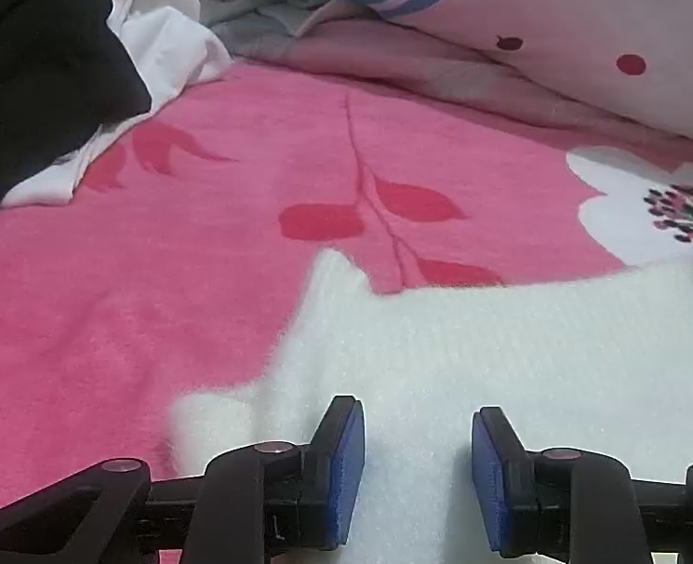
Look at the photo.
Check which of the spot at pixel (242, 496) and the spot at pixel (354, 310) is farther from the camera. Answer: the spot at pixel (354, 310)
Relative to the camera, is the spot at pixel (196, 545) nearer than the spot at pixel (654, 109)? Yes or no? Answer: yes
i need the depth for the spot at pixel (503, 114)
[centimetres] Answer: about 53 centimetres
How far does the camera sit from the spot at pixel (668, 2) in centimetres? Answer: about 42 centimetres
The spot at pixel (107, 137) closer than 20 centimetres to the lens? Yes or no? Answer: no
Say how far the spot at pixel (668, 2) is from the spot at pixel (107, 137). [centimetres] Answer: about 37 centimetres
